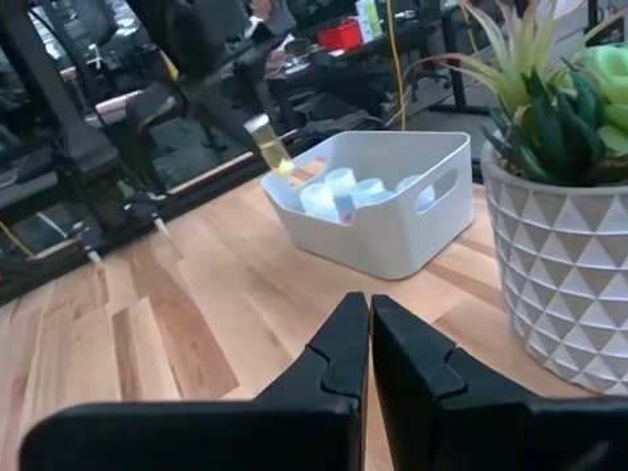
At what distance from the camera does the spot at column 585, row 117 appear?
Looking through the camera, the spot at column 585, row 117 is about 16.9 centimeters away.
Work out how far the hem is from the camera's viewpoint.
I don't see any hem in this image.
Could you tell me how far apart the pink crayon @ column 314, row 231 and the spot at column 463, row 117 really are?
I can't tell, because I don't see any pink crayon.
